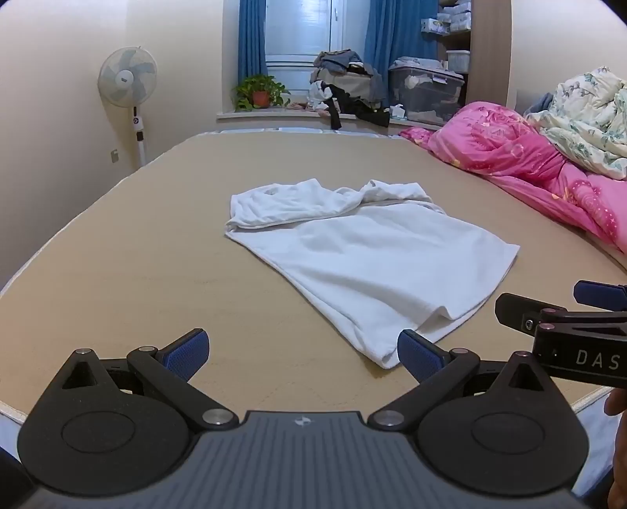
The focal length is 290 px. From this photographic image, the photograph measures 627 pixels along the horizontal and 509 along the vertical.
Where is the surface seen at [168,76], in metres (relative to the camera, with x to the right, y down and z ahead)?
(-1.002, -1.333, 1.633)

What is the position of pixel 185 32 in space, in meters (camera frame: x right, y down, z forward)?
(-0.872, -1.643, 1.484)

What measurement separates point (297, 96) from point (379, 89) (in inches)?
27.42

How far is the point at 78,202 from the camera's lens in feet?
4.621

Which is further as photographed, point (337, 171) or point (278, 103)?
point (278, 103)

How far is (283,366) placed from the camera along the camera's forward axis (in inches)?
11.21

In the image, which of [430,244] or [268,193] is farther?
[268,193]

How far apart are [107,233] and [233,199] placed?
0.957ft

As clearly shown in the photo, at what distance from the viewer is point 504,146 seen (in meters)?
0.883

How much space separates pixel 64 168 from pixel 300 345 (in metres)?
1.816

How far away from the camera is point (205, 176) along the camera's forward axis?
31.43 inches

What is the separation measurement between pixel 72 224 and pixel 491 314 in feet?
2.862

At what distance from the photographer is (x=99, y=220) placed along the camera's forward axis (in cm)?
55.8

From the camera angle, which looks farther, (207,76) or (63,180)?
(207,76)

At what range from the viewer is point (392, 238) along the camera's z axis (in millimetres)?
502

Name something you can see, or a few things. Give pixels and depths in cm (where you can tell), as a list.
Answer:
- pink quilt [529,165]: 83.5 cm
- floral duvet [588,118]
- standing fan [127,84]: 137.5 cm
- white garment [365,259]: 44.9 cm
- storage bin [427,92]: 184.5 cm
- potted plant [261,92]: 207.2 cm

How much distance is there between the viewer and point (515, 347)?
298 mm

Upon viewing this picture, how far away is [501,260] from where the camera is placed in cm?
45.7
